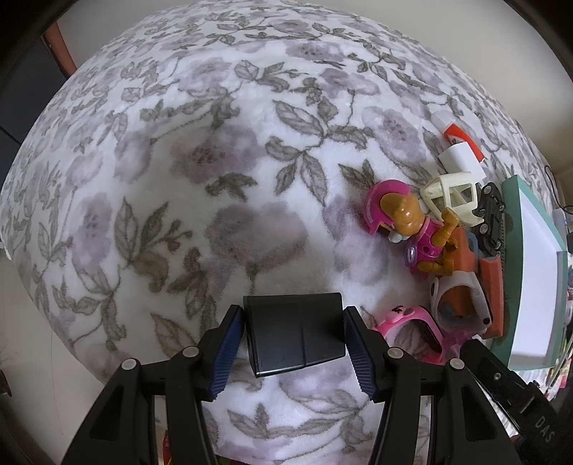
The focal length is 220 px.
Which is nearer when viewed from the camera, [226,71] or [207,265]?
[207,265]

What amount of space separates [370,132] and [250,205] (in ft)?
0.410

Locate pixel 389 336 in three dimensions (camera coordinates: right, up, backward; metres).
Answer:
(0.070, -0.060, -0.137)

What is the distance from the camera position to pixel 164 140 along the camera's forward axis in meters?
0.149

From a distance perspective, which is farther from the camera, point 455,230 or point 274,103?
point 274,103

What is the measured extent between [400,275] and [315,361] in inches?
3.50

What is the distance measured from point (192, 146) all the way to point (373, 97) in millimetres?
183

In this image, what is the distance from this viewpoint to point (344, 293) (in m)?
0.140

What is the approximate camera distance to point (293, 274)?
0.457 feet

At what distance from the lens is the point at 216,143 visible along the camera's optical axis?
15.1cm

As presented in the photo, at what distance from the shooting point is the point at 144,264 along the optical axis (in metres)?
0.132

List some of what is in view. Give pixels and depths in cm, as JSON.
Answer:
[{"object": "blanket", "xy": [178, 161], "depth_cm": 14.6}, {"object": "pink watch", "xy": [411, 326], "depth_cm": 14.0}, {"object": "flat black box", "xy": [295, 330], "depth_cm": 10.3}]

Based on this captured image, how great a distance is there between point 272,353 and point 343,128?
0.176m

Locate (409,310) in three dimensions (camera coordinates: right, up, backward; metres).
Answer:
(0.081, -0.040, -0.131)

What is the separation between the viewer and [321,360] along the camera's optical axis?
0.103 m

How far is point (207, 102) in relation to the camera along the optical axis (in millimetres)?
158

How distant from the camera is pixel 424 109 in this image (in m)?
0.181

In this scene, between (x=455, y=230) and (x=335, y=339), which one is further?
(x=455, y=230)
